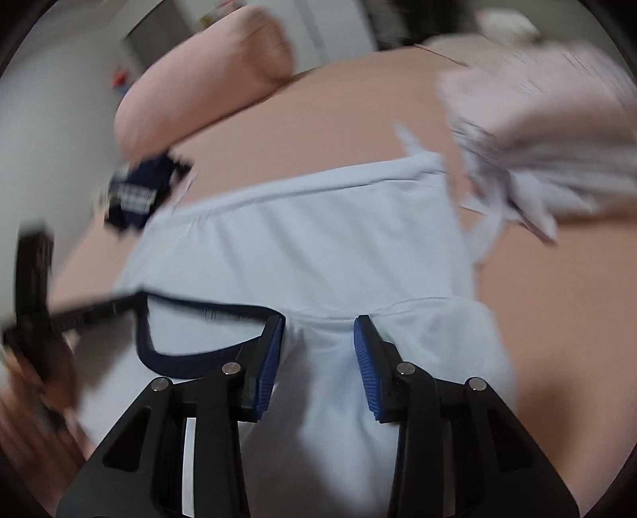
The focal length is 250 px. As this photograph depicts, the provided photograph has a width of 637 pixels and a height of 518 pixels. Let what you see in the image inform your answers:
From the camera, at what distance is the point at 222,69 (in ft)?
1.418

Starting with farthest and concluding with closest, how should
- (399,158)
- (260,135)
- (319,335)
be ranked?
1. (260,135)
2. (399,158)
3. (319,335)

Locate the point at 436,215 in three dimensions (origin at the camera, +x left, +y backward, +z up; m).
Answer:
(-0.082, -0.154, 0.034)

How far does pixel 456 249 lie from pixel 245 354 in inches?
5.20

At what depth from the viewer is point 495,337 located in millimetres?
98

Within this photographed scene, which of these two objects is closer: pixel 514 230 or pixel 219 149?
pixel 514 230

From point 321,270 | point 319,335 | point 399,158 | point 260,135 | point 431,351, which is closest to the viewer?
point 431,351

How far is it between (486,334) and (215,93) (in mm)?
667

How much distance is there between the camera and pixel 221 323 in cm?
15.7

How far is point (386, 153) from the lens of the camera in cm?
21.4

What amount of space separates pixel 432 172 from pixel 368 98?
0.226m

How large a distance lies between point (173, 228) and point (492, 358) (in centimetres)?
31.1

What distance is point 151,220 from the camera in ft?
0.945

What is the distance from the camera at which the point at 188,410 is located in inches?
2.52

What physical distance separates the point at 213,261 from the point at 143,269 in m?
0.113

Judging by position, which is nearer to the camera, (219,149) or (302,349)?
(302,349)

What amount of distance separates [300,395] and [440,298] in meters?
0.088

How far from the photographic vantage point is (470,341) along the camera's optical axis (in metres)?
0.101

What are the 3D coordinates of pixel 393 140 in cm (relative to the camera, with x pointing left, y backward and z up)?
(-7.9, -22.5, 12.9)

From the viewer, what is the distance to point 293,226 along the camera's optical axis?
188mm

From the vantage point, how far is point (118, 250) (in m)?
0.283

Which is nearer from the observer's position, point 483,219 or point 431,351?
point 431,351

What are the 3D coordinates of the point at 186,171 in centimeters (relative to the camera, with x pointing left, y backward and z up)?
(21.4, -33.9, 15.1)
